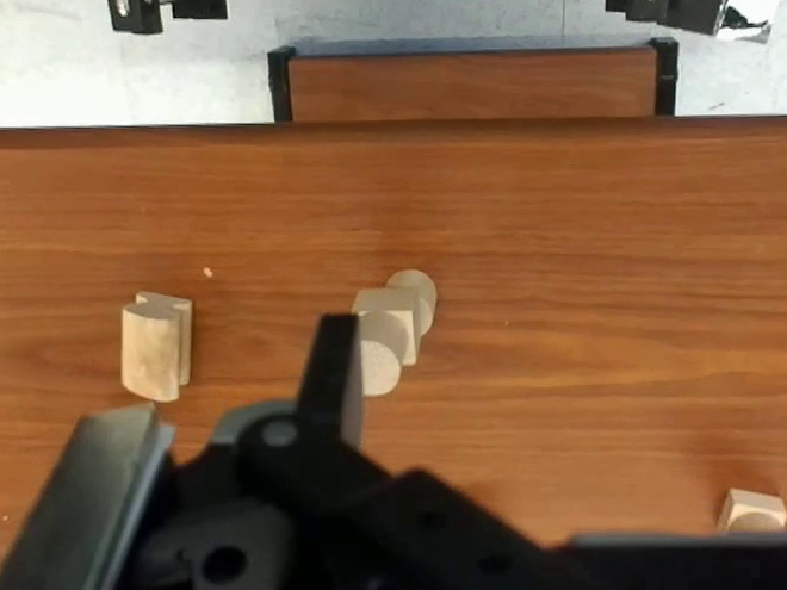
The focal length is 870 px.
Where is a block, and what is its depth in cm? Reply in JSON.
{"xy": [754, 514], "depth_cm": 49.2}
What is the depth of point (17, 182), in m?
0.470
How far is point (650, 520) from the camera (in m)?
0.520
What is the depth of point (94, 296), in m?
0.492
